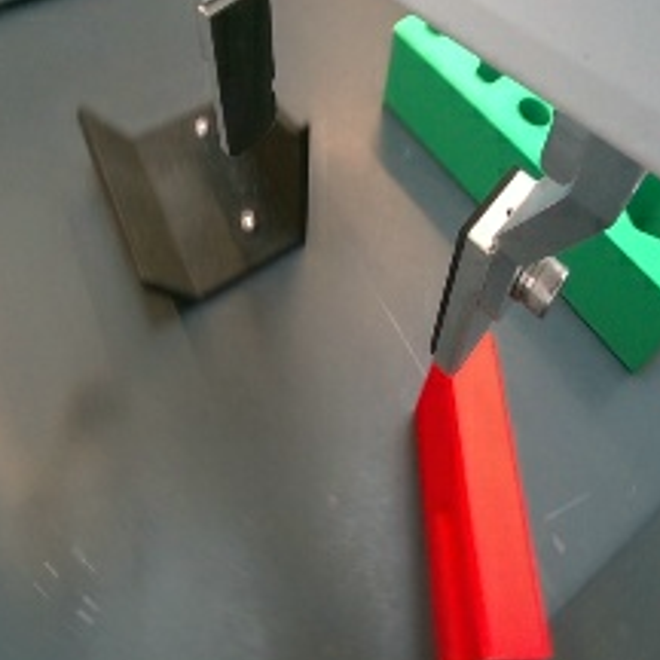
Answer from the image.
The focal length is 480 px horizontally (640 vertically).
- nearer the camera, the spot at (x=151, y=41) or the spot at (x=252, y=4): the spot at (x=252, y=4)
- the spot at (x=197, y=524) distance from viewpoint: 24 cm
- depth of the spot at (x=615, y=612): 22 cm
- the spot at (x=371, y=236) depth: 32 cm
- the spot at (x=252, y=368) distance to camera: 28 cm
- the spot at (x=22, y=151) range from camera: 33 cm
